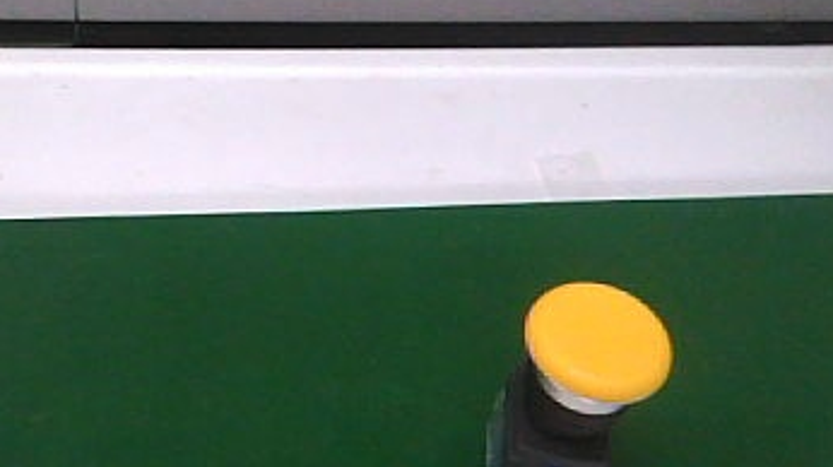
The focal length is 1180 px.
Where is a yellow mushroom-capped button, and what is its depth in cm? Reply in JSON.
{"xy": [600, 343], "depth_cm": 30.6}
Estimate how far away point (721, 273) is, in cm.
42.2
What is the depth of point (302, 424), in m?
0.366
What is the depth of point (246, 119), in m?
0.543
